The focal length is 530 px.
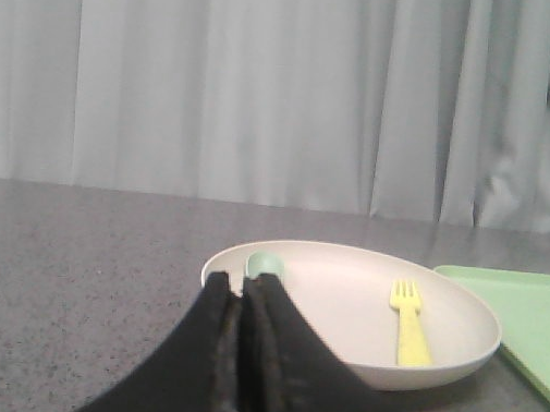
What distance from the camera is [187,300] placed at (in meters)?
0.437

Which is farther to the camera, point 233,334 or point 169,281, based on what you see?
point 169,281

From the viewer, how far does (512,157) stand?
81.9 centimetres

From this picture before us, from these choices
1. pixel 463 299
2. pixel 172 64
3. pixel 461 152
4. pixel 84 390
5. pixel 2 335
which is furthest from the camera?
pixel 461 152

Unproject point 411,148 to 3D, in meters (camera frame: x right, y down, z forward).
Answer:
(0.200, -0.084, 0.796)

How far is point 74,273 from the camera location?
0.460 metres

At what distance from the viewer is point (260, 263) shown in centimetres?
48.0

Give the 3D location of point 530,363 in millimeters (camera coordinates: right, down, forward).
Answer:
(186, 114, 405)

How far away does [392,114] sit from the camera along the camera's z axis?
30.65 inches

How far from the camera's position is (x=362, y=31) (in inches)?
29.71

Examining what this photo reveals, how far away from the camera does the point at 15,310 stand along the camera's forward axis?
383 mm

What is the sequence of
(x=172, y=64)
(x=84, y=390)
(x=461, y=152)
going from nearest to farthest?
(x=84, y=390) → (x=172, y=64) → (x=461, y=152)

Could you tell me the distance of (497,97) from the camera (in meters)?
0.810

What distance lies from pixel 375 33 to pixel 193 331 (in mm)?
734

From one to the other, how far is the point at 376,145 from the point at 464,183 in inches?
5.77

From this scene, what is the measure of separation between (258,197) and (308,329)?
0.706 meters

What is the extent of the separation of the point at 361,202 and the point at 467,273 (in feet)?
0.867

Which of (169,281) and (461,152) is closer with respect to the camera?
(169,281)

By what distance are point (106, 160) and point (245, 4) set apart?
11.64 inches

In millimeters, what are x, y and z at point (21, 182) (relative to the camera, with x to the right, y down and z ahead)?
(-361, -33, 747)

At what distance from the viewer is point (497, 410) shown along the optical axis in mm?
343

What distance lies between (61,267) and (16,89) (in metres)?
0.373
